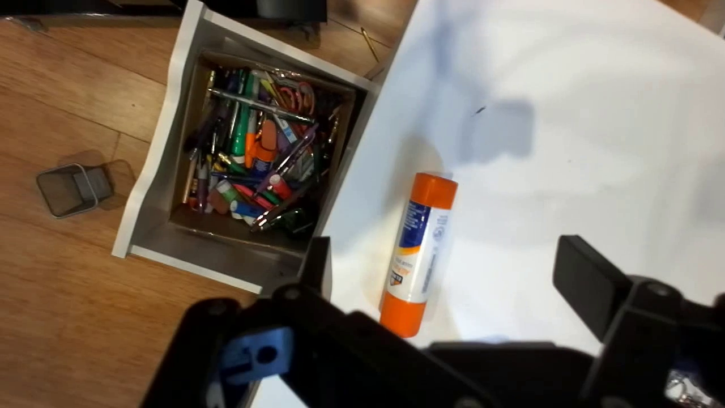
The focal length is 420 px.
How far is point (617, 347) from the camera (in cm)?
8.6
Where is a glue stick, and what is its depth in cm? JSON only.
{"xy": [416, 254], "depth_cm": 26.5}
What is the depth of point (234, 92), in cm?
57.9
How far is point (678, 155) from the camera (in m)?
0.308
